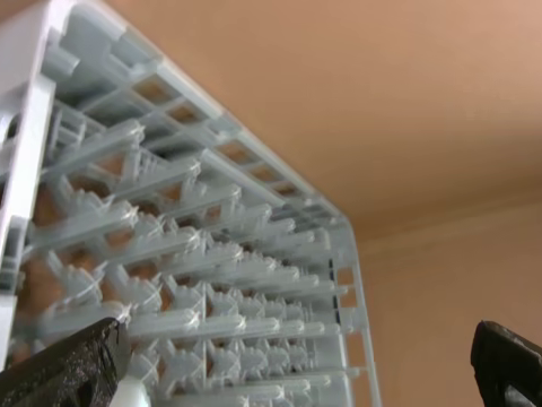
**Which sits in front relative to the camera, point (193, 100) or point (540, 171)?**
Point (193, 100).

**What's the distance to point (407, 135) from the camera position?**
0.366 meters.

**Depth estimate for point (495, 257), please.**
0.572 meters.

